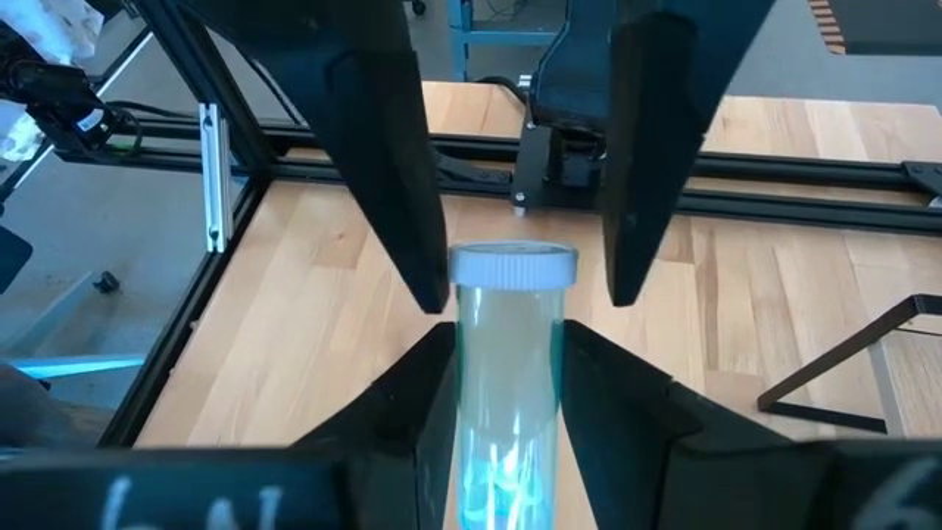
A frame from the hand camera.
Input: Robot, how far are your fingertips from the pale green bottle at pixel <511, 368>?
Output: ~1.6 cm.
